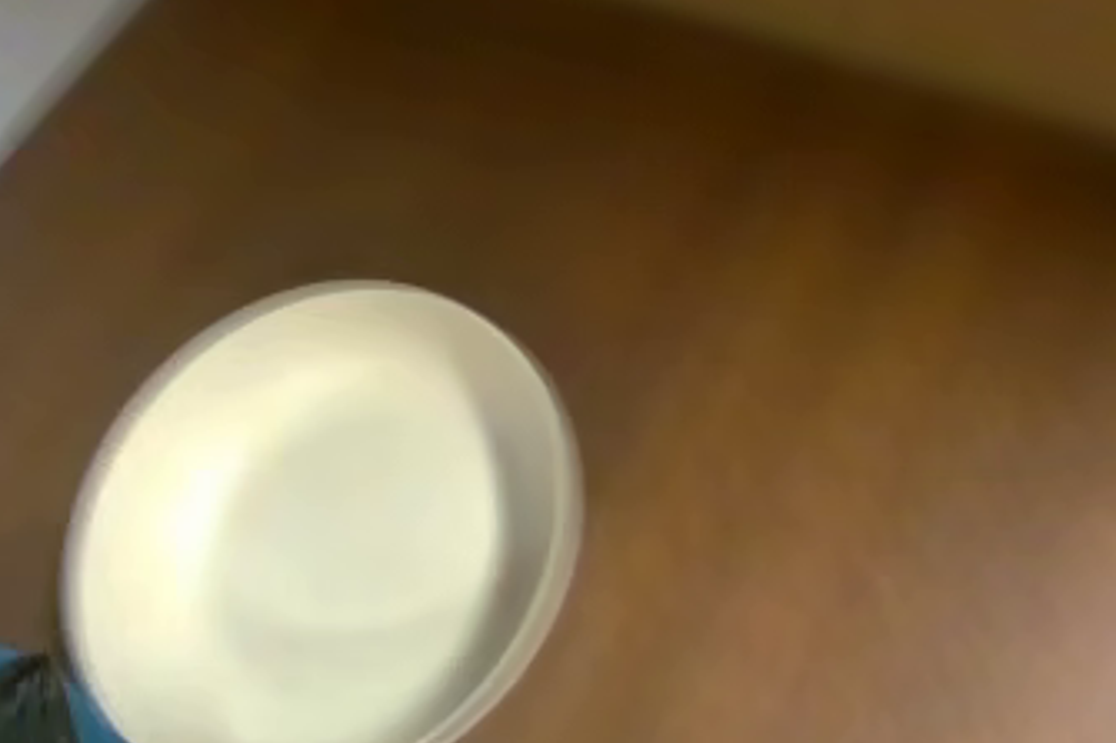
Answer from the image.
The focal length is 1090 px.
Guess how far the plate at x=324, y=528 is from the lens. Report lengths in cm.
45.4cm

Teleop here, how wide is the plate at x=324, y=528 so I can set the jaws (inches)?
8.1in

